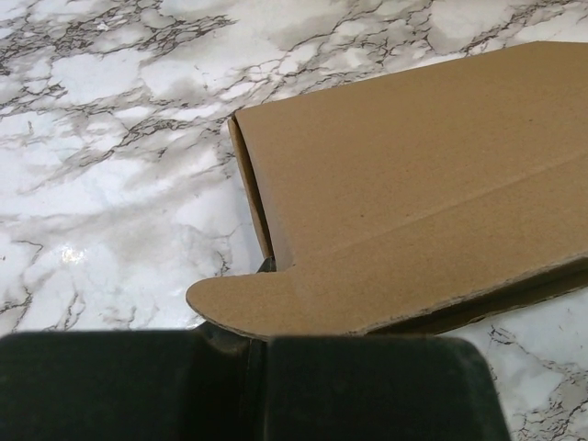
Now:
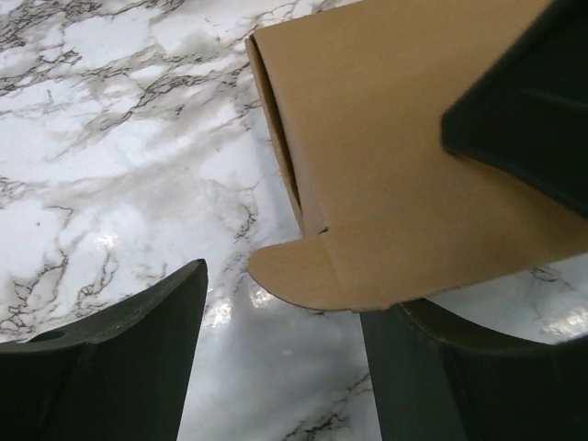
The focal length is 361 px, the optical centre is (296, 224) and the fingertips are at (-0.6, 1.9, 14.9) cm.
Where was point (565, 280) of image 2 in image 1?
[520, 344]
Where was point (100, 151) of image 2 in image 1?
[77, 187]
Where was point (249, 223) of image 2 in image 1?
[223, 271]
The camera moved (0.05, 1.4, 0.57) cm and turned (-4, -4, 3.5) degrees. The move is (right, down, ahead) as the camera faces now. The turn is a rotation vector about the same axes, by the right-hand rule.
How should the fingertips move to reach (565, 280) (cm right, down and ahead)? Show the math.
In image 1: (520, 344)
Lens distortion: small
Without the rotation = (520, 344) rotated by (4, 4, -3.5) degrees = (558, 307)
Parallax in y = 307 - 280 = 27 px
Pixels from centre = 307 - 224 = 83 px
Depth = (focal length * move down - pixels from centre * move ahead) / parallax = (361 * 1.4 - 83 * 0.57) / 27 = (505.4 - 47.31) / 27 = 458.09 / 27 = 17.0 cm
Right of the camera ≈ 12.9 cm
Down from the camera ≈ 2.7 cm
From the fingertips = (right, down, depth) - fingertips = (12.9, 2.7, 17.0) - (-0.6, 1.9, 14.9) = (13.5, 0.8, 2.1) cm
Between the fingers? no
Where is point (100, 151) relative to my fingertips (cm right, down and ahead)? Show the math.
In image 1: (77, 187)
Lens distortion: small
Without the rotation = (77, 187) rotated by (4, 4, -3.5) degrees = (106, 176)
Parallax in y = 176 - 151 = 25 px
Pixels from centre = 176 - 224 = -48 px
Depth = (focal length * move down - pixels from centre * move ahead) / parallax = (361 * 1.4 - (-48) * 0.57) / 25 = (505.4 - (-27.36)) / 25 = 532.76 / 25 = 21.3 cm
Right of the camera ≈ -11.7 cm
Down from the camera ≈ -4.4 cm
From the fingertips = (right, down, depth) - fingertips = (-11.7, -4.4, 21.3) - (-0.6, 1.9, 14.9) = (-11.1, -6.3, 6.4) cm
Between the fingers? no
